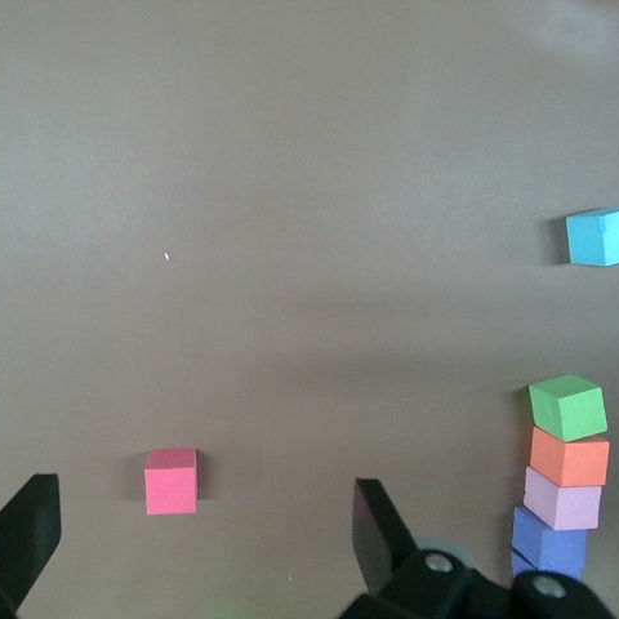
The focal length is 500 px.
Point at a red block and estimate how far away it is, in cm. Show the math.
Location: (170, 480)
Edges: (170, 449), (170, 513)
Span in pixels = 513 - 449 = 64 px
Real span ≈ 7.8 cm
Distance from the camera = focal length · real span / span in pixels = 500 · 7.8 / 64 = 60.9 cm
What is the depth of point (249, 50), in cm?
59.1
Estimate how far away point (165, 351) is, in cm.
63.9
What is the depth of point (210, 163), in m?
0.61
